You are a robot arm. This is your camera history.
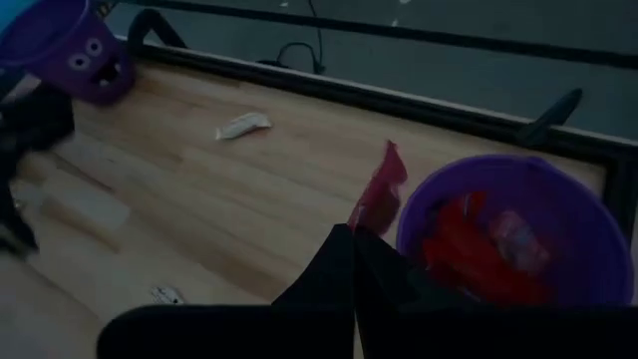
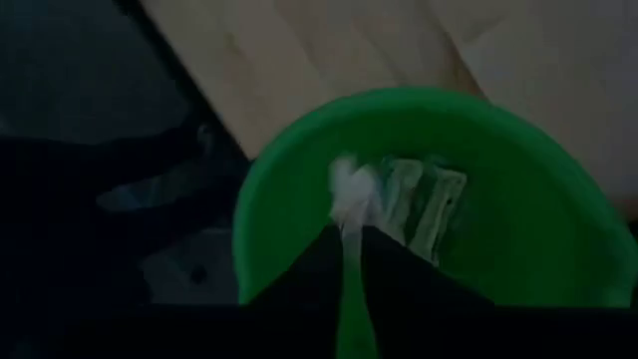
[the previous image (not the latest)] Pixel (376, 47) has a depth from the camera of 1.625 m.
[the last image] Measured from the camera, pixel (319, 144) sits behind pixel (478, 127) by 0.032 m.
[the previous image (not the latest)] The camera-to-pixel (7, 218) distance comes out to 0.234 m.
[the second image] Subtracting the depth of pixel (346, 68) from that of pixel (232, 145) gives 0.056 m.
